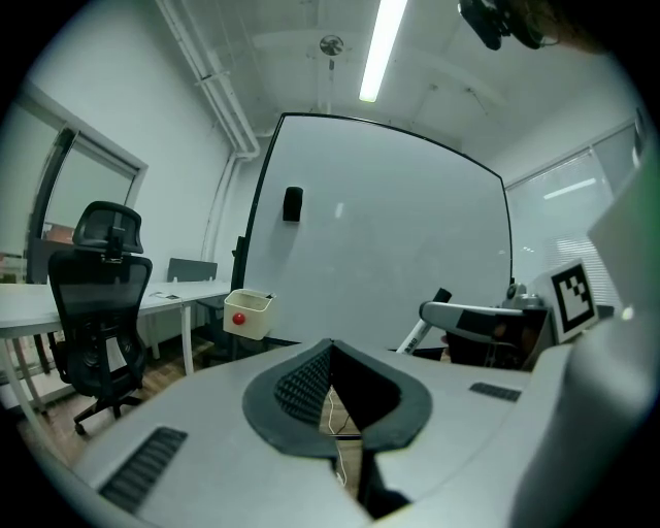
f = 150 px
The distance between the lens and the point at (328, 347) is 9.7 centimetres.
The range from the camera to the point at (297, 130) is 49.9 centimetres.
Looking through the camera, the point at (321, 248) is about 47.5 centimetres away.
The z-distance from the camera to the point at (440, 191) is 50.6 centimetres.
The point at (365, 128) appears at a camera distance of 51.1 centimetres.
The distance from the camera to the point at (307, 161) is 49.1 centimetres.
